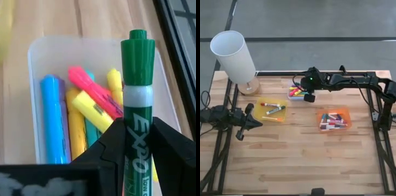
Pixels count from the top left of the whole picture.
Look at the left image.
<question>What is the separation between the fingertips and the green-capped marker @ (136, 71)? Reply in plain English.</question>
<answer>Straight-line range from the fingertips to the green-capped marker @ (136, 71): 1.5 inches.</answer>
